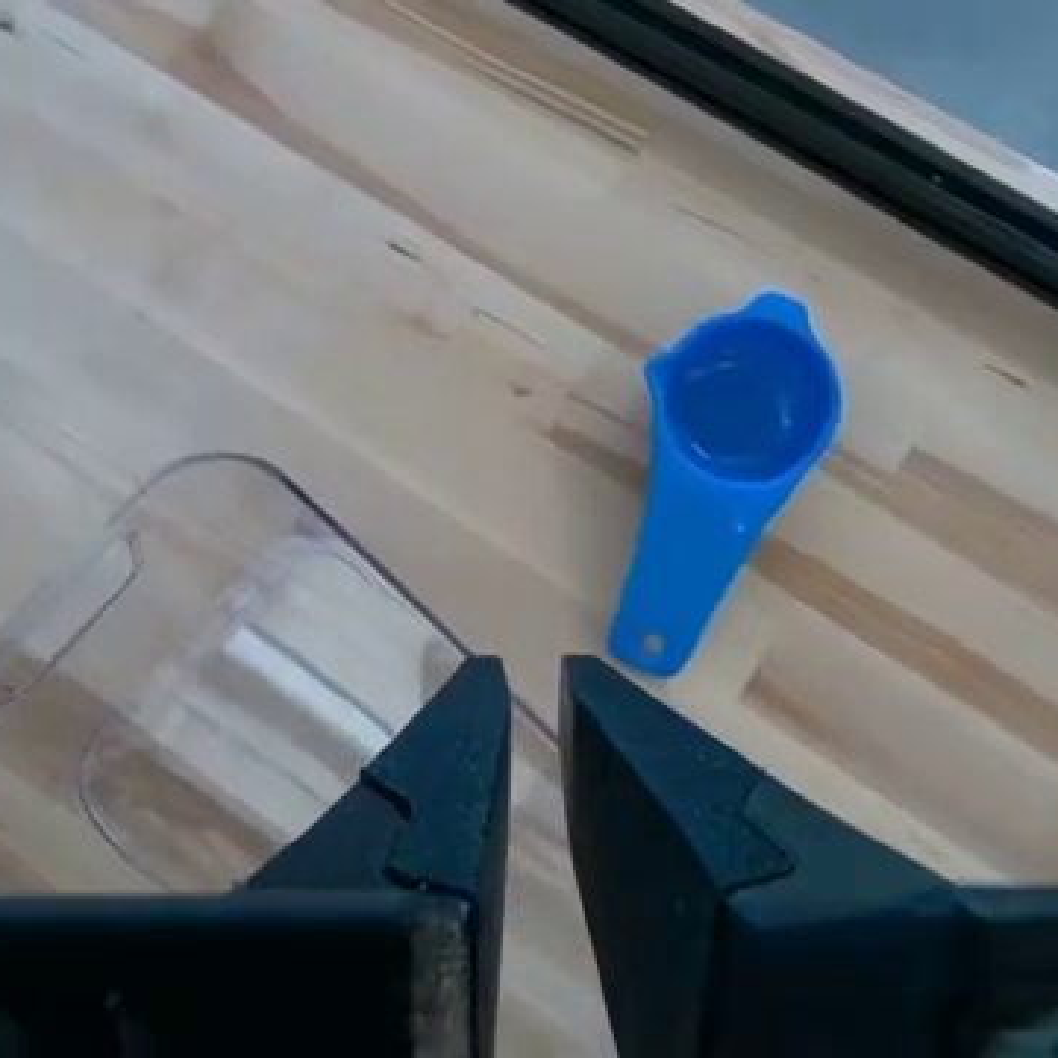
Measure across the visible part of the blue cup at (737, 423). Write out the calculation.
Physical size: about 11.8 cm
Endpoints: (707, 634), (756, 294)
Apparent size = sqrt((756 - 707)^2 + (634 - 294)^2) = 344 px
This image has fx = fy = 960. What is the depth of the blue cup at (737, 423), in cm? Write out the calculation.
Distance = focal length * physical size / apparent size = 960 * 11.8 / 344 = 32.9 cm
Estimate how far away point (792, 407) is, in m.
0.333
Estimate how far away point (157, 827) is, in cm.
36.5
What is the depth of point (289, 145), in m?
0.382
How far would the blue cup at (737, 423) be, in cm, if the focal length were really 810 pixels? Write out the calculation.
Distance = focal length * physical size / apparent size = 810 * 11.8 / 344 = 27.8 cm
